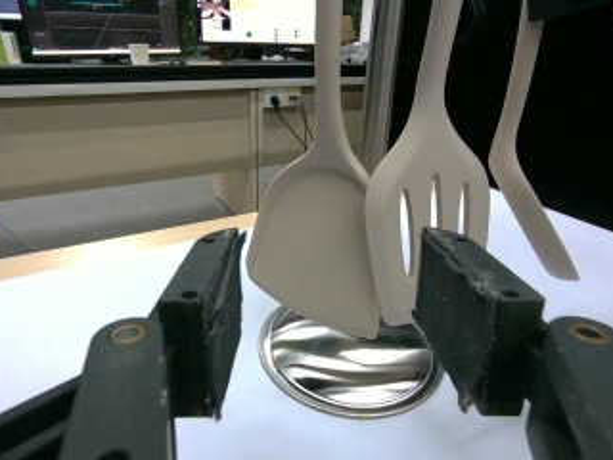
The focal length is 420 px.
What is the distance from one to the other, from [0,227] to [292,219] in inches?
93.58

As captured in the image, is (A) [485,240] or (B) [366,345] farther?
(B) [366,345]

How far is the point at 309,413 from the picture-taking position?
28.4cm

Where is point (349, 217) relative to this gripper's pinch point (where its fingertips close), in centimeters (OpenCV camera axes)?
(1.6, -1.4, 11.0)

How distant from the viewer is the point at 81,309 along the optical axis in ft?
1.240

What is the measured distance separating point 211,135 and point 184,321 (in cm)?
181.6

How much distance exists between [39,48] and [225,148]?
0.889 metres

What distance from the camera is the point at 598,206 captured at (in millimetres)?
1158

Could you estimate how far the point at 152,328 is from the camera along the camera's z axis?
2.69 inches

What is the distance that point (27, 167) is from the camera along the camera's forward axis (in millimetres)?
1526

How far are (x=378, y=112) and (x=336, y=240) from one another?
0.089 m

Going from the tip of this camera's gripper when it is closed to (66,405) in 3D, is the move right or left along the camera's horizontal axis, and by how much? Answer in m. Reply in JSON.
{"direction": "left", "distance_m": 0.044}

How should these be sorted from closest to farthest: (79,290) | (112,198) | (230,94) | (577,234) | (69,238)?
(79,290)
(577,234)
(230,94)
(69,238)
(112,198)

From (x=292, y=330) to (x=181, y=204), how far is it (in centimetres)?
224.5

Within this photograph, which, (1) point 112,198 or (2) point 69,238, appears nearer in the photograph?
(2) point 69,238

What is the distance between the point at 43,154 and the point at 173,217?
819mm

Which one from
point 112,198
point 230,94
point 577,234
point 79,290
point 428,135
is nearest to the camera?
point 428,135

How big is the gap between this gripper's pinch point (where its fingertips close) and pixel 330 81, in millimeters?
120

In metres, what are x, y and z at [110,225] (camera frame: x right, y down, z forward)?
(-1.032, -0.025, 2.157)

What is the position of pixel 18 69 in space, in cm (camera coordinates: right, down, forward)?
(-68.4, -38.0, 96.3)

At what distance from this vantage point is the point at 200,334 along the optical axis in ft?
0.235

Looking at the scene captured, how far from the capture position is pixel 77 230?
207.7cm

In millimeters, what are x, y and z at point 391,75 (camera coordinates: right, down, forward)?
(51, -92, 249)

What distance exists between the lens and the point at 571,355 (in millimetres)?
63

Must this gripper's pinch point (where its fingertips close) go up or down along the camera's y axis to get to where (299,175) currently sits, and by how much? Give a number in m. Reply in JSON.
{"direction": "up", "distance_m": 0.037}

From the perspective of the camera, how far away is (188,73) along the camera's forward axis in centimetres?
114.5

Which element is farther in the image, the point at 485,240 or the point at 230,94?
the point at 230,94
